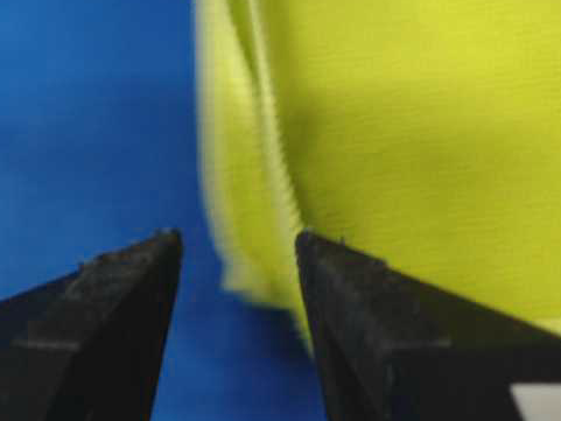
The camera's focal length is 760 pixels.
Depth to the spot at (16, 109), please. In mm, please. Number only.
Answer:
218
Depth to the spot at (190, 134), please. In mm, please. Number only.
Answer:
218
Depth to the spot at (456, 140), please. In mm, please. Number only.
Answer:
211
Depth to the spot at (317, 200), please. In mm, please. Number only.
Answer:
206
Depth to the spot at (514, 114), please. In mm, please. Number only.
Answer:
213
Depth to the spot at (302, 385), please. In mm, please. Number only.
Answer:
204
